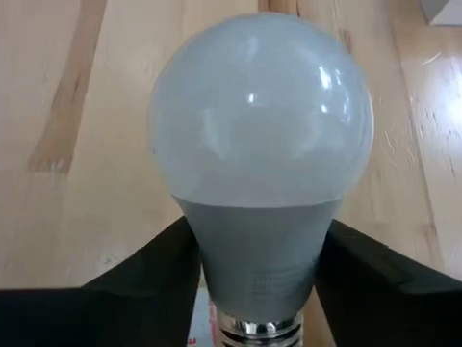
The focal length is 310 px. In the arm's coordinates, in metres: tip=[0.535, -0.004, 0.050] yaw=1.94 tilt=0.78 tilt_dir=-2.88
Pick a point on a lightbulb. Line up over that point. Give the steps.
Lightbulb: at (258, 145)
Where the gripper would land: (262, 224)
Offset right in the picture ≈ -0.010 m
Offset up in the picture ≈ 0.005 m
Picture right, in the arm's axes = (cos(yaw), sin(yaw)) = (cos(1.94), sin(1.94)) = (-0.361, 0.933)
Picture up, in the arm's axes = (-sin(yaw), cos(yaw)) = (-0.933, -0.361)
Move = offset right × picture right + offset up × picture up = -0.010 × (-0.361, 0.933) + 0.005 × (-0.933, -0.361) = (-0.001, -0.011) m
New position = tip + move = (0.535, -0.004) + (-0.001, -0.011) = (0.534, -0.015) m
Length of the move = √((-0.001)² + (-0.011)²) = 0.011 m
Lined up before moving (within 0.02 m)? 0.011 < 0.02, so yes
